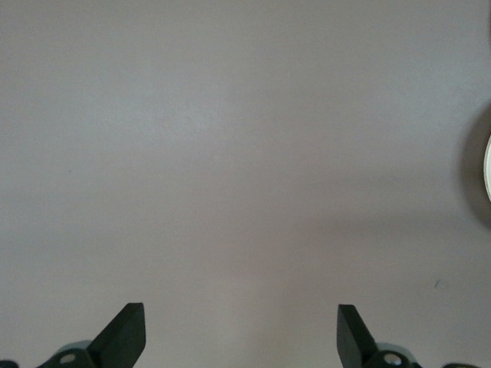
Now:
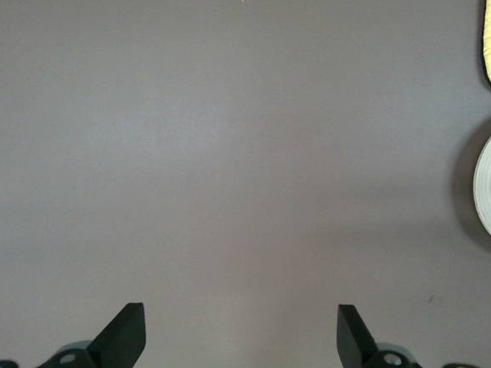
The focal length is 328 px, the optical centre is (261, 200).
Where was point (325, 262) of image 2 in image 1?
[328, 246]
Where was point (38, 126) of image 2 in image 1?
[31, 107]
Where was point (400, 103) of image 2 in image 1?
[407, 79]
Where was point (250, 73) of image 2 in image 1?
[250, 49]
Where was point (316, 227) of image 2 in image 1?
[319, 210]
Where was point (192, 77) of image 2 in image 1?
[189, 53]
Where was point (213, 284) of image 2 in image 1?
[213, 269]
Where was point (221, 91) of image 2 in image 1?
[220, 68]
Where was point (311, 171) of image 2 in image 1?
[314, 152]
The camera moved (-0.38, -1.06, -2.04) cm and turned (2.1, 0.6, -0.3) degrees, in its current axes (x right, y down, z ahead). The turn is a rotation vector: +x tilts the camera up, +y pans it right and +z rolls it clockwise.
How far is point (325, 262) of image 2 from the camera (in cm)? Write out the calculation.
Same point in image 1: (328, 246)
Lens distortion: small
With the camera's turn undone = (328, 246) rotated by (-2.1, -0.6, 0.3) degrees = (325, 259)
Disparity in y = 259 - 262 = -3 px, too small to triangulate
Estimated depth ≈ 65.7 cm
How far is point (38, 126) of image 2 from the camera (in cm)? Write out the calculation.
Same point in image 1: (31, 107)
Lens distortion: small
With the camera's turn undone = (31, 107) rotated by (-2.1, -0.6, 0.3) degrees = (29, 118)
Disparity in x = 29 - 38 = -9 px, too small to triangulate
Estimated depth ≈ 64.0 cm
